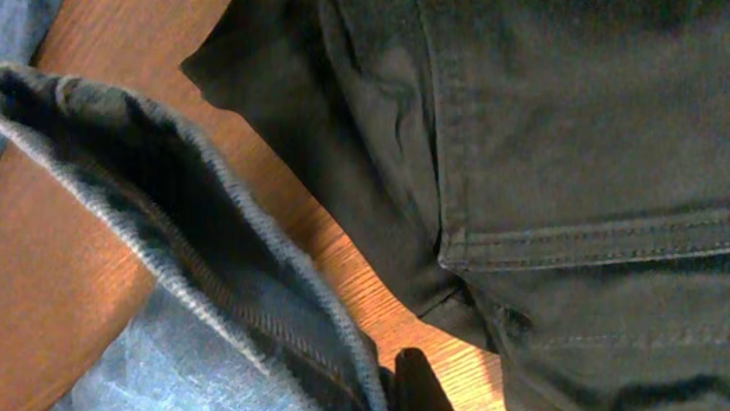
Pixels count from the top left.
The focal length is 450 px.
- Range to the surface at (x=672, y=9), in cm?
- The surface at (x=672, y=9) sits about 10.5 cm away.
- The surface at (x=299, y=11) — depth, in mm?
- Somewhere near 197 mm.
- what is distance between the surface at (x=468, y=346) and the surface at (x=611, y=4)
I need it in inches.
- Estimated: 5.9 in.
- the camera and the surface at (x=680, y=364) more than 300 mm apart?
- No
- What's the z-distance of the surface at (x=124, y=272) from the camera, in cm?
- It's about 27.8 cm away.
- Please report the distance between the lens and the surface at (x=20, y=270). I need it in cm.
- Its depth is about 31.3 cm.
